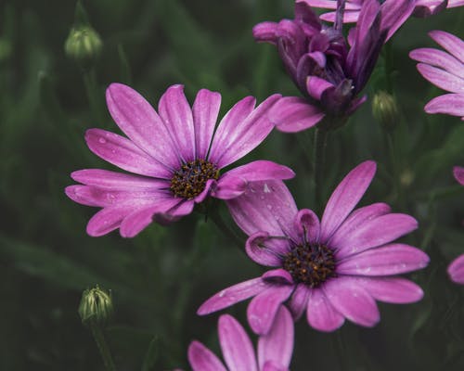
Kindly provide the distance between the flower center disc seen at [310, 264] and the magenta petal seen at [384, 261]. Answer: 0.025 m
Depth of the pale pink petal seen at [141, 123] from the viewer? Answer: 0.337 m
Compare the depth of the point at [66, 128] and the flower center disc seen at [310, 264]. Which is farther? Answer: the point at [66, 128]
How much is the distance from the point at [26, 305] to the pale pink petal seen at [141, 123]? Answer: 0.111 m
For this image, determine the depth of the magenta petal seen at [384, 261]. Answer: 0.295 m
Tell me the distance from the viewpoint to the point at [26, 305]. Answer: 0.421 m
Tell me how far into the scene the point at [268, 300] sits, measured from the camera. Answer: 0.293 m
